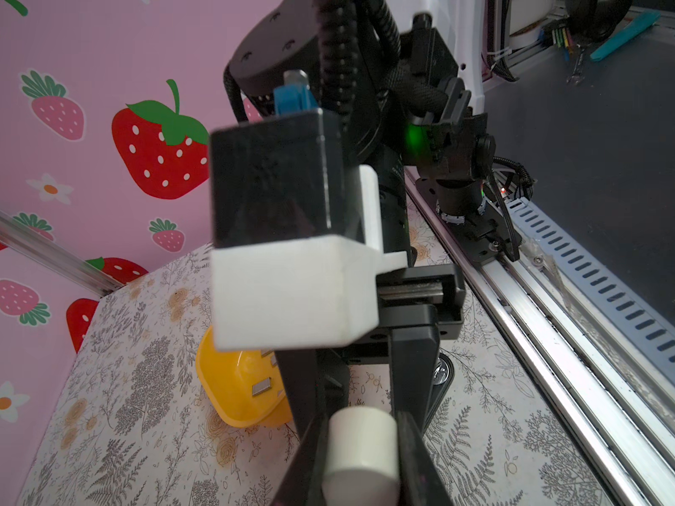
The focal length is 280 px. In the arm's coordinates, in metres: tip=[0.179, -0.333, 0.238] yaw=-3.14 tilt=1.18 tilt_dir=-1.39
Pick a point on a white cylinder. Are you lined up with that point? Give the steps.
White cylinder: pixel (361, 447)
Spot straight below the gripper: (361, 428)
Error right in the picture ≈ 0.007 m
Error up in the picture ≈ -0.007 m
Picture right, in the arm's axes = (cos(yaw), sin(yaw)) = (cos(-3.14), sin(-3.14)) = (-1.000, -0.002)
Picture up, in the arm's axes = (-sin(yaw), cos(yaw)) = (0.002, -1.000)
Move = error right × picture right + error up × picture up = 0.007 × (-1.000, -0.002) + (-0.007) × (0.002, -1.000) = (-0.007, 0.007) m
Target = tip + move = (0.179, -0.333) + (-0.007, 0.007) = (0.172, -0.326) m
Distance to move = √((-0.007)² + 0.007²) = 0.010 m
Lined up (within 0.02 m)? 0.010 < 0.02, so yes
